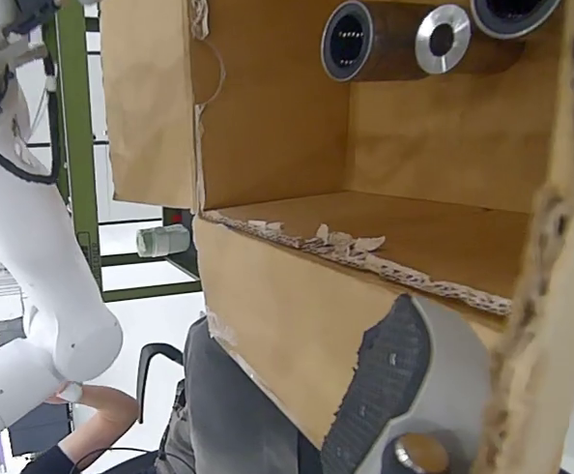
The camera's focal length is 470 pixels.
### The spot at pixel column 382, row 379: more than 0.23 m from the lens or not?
No

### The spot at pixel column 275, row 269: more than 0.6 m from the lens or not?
No

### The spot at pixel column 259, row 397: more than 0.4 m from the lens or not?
Yes

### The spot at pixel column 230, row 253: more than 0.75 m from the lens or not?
No

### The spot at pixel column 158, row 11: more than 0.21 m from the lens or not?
Yes

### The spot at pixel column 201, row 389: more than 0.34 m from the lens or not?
Yes

